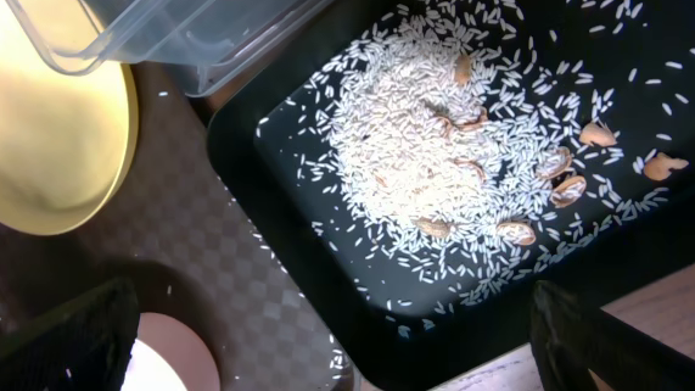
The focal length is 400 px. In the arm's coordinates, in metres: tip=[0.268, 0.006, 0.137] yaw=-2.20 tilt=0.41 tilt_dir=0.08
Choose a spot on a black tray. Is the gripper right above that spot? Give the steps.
Black tray: pixel (643, 250)
Going straight down, the gripper lands at: (395, 201)
Offset right in the picture ~ 0.120 m
Offset up in the picture ~ -0.013 m
Picture right, in the arm's axes = (cos(yaw), sin(yaw)) = (cos(-2.20), sin(-2.20)) = (-0.589, -0.808)
Picture up, in the arm's axes = (-sin(yaw), cos(yaw)) = (0.808, -0.589)
Move = offset right * picture right + offset up * picture up = 0.120 * (-0.589, -0.808) + (-0.013) * (0.808, -0.589) = (-0.081, -0.089) m
Goal = tip + move = (0.268, 0.006) + (-0.081, -0.089) = (0.187, -0.083) m
Length of the move = sqrt((-0.081)**2 + (-0.089)**2) = 0.120 m
Lined up (within 0.02 m)? 0.120 >= 0.02, so no
